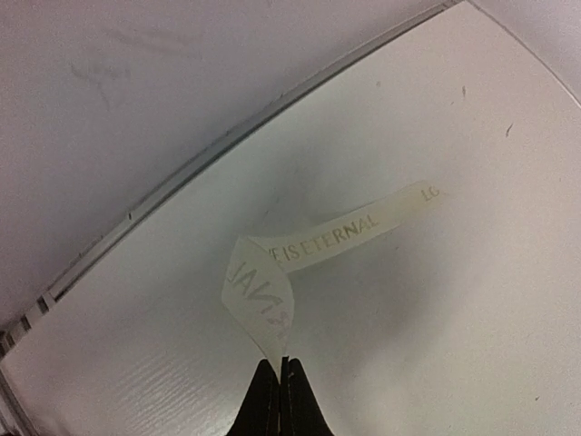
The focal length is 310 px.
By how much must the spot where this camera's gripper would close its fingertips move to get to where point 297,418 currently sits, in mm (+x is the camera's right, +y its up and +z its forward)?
(3, 5, -34)

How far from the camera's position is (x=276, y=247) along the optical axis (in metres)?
0.214

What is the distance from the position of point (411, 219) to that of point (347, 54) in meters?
0.170

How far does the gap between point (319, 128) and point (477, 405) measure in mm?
263

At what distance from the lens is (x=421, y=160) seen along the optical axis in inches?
9.51

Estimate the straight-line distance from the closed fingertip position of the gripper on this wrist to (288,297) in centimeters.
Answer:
11.0

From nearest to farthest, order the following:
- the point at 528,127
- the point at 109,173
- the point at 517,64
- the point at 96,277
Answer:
the point at 109,173, the point at 96,277, the point at 528,127, the point at 517,64

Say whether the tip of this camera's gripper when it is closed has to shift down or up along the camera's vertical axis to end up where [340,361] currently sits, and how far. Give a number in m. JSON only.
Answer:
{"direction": "down", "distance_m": 0.049}

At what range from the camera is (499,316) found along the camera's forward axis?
0.201 metres

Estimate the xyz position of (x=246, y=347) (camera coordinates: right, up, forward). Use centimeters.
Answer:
(-2.4, -9.0, 19.3)

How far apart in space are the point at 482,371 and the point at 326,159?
0.703 feet

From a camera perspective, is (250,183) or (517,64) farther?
(517,64)

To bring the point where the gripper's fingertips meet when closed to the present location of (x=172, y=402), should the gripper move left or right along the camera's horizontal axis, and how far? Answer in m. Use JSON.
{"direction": "left", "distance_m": 0.076}

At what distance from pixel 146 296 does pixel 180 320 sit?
30mm

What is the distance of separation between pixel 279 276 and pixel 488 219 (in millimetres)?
185

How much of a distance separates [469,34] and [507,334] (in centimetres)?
35.8

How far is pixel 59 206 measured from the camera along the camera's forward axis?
0.165 m

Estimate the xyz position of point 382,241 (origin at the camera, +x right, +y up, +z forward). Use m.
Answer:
(0.073, -0.021, 0.219)

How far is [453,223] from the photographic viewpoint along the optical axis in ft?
0.736

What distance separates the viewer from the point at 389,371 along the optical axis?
7.43 inches

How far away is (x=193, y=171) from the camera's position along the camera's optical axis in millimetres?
233

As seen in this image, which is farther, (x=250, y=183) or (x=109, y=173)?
(x=250, y=183)

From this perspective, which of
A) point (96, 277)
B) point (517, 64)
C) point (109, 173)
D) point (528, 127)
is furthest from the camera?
point (517, 64)

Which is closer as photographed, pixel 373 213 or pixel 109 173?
pixel 109 173

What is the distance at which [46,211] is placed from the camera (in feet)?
0.518

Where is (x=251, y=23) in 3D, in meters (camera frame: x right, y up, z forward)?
(-0.020, 0.120, 0.171)

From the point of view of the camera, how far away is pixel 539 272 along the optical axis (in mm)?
212
